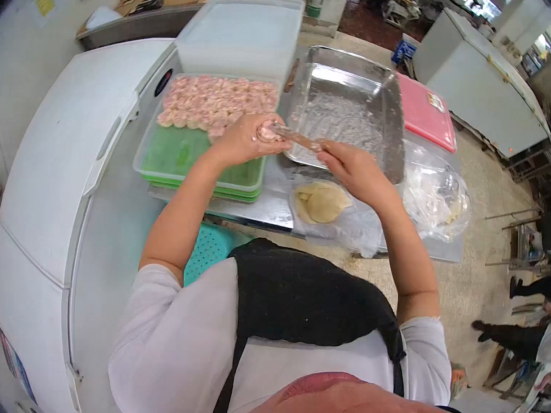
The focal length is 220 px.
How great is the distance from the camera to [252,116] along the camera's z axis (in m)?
0.304

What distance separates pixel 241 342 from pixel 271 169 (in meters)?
0.456

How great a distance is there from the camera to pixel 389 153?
57.5 centimetres

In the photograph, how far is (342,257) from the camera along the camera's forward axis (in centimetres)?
136.1

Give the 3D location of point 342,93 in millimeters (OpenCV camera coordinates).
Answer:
(221, -375, 640)

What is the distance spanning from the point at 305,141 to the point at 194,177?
17.6cm

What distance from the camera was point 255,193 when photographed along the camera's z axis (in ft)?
1.525

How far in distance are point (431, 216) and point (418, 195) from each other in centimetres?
7.2

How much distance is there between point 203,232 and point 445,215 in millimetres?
790

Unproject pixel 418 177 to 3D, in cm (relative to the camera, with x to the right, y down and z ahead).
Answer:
(37.9, -7.9, 49.6)

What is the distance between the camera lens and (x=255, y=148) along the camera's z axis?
318mm

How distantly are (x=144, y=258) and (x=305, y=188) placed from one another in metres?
0.403

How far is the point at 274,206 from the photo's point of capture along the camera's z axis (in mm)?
554

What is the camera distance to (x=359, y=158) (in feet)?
0.989

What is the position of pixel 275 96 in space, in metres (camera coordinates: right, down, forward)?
(0.000, -0.262, 0.481)

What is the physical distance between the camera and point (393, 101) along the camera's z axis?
0.596 m

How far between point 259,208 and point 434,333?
0.464 m

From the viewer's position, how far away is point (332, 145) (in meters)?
0.324
